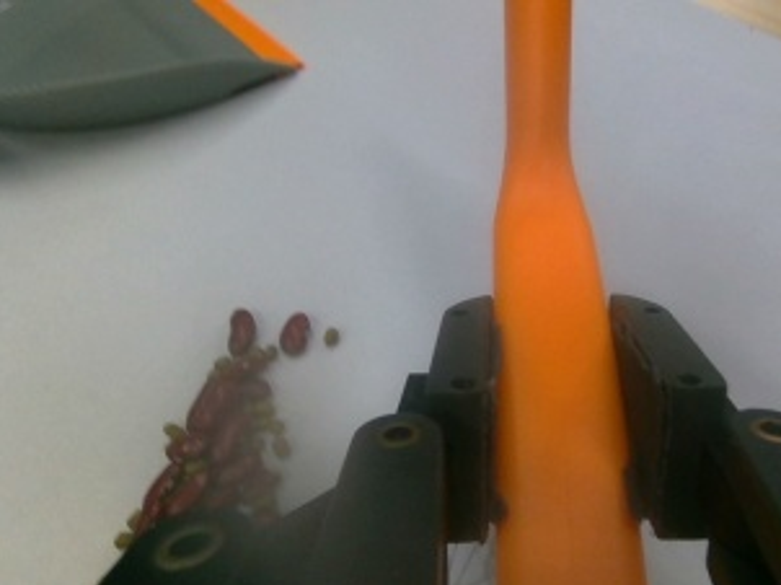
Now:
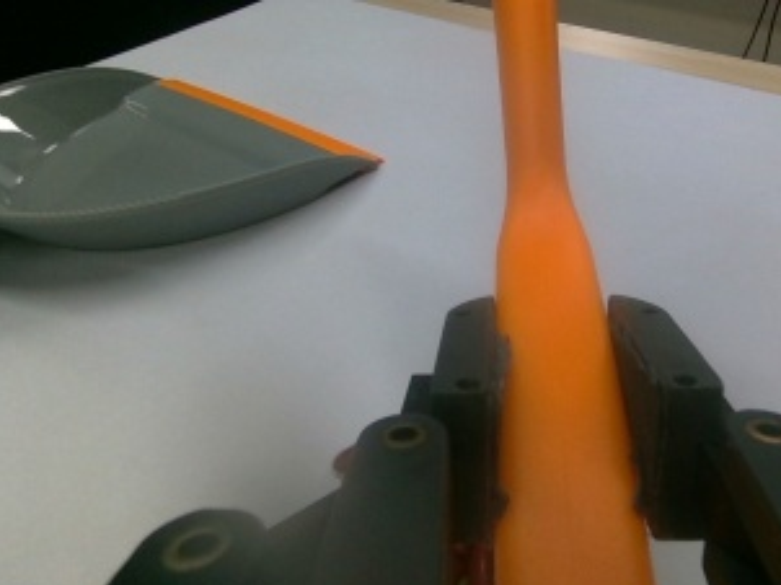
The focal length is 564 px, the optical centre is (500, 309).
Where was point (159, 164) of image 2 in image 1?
[95, 40]
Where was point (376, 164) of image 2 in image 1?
[294, 69]
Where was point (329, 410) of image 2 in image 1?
[140, 328]
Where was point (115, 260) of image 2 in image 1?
[21, 140]
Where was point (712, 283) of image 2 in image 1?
hidden
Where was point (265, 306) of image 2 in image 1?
[129, 212]
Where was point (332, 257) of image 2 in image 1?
[210, 169]
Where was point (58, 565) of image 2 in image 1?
out of view
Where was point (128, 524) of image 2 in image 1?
out of view
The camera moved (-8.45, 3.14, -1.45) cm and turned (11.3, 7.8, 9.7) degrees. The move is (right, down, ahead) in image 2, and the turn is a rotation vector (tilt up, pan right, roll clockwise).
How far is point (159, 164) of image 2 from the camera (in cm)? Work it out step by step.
Same point in image 1: (95, 40)
Lens distortion: small
Without the rotation = (95, 40) rotated by (-11.3, -7.8, -9.7) degrees = (-37, 223)
Disparity in x = -37 - 159 = -196 px
Pixels from centre = -37 - 500 = -537 px
Depth = (focal length × move right - pixels from centre × move ahead) / disparity = (564 × (-8.45) - (-537) × (-1.45)) / (-196) = (-4765.8 - 778.65) / (-196) = -5544.45 / (-196) = 28.3 cm
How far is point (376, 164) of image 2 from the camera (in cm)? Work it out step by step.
Same point in image 1: (294, 69)
Lens distortion: small
Without the rotation = (294, 69) rotated by (-11.3, -7.8, -9.7) degrees = (187, 224)
Disparity in x = 187 - 376 = -189 px
Pixels from centre = 187 - 500 = -313 px
Depth = (focal length × move right - pixels from centre × move ahead) / disparity = (564 × (-8.45) - (-313) × (-1.45)) / (-189) = (-4765.8 - 453.85) / (-189) = -5219.65 / (-189) = 27.6 cm
